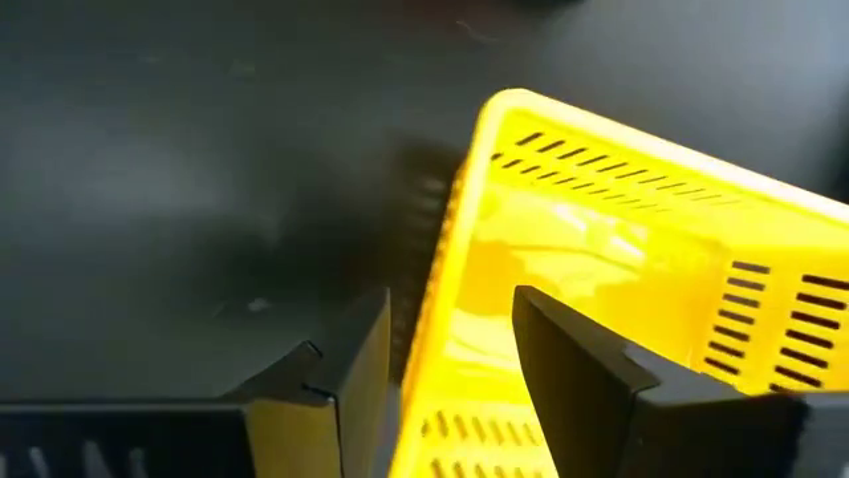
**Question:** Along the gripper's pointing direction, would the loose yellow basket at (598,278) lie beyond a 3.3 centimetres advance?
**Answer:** yes

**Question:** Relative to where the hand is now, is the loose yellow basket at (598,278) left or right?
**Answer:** right

